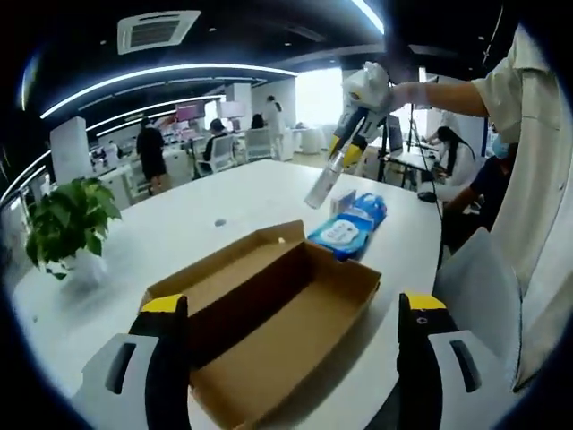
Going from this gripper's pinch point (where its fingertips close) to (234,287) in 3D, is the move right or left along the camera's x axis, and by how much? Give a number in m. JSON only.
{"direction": "left", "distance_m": 0.081}

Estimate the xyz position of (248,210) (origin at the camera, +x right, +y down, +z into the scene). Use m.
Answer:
(-0.157, -0.012, 0.648)

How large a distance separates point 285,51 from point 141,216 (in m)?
5.04

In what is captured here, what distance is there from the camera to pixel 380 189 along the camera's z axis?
2.568ft

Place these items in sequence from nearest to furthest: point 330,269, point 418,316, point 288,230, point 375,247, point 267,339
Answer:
point 418,316 < point 267,339 < point 330,269 < point 288,230 < point 375,247

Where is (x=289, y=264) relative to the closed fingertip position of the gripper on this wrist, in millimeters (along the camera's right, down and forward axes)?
(-4, 38, 195)

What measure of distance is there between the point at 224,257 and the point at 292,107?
583.2 centimetres

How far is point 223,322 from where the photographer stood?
23.1 cm

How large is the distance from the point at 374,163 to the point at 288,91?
4101 millimetres

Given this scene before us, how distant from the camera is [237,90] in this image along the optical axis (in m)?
5.07

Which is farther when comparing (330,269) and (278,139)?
(278,139)

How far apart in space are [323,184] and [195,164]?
271.6 cm

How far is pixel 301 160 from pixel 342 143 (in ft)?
13.48

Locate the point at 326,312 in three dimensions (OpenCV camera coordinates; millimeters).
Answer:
(57, 171, 293)

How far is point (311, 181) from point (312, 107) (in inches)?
195.45

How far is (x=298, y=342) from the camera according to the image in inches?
9.61

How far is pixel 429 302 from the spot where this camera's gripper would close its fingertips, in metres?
0.09

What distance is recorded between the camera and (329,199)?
2.300ft

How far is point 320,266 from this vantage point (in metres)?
0.33

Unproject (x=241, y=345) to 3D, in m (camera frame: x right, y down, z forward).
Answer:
(-0.082, 0.207, 0.236)

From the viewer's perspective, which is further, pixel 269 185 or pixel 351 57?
pixel 351 57

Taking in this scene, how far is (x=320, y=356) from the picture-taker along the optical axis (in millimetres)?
220

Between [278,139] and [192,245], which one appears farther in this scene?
[278,139]

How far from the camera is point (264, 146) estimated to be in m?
3.06

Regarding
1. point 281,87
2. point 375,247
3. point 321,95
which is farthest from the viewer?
point 281,87

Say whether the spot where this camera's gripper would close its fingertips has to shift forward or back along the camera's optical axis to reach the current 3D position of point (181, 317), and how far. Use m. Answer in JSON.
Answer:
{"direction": "back", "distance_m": 0.048}

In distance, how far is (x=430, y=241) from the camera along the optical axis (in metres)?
0.44
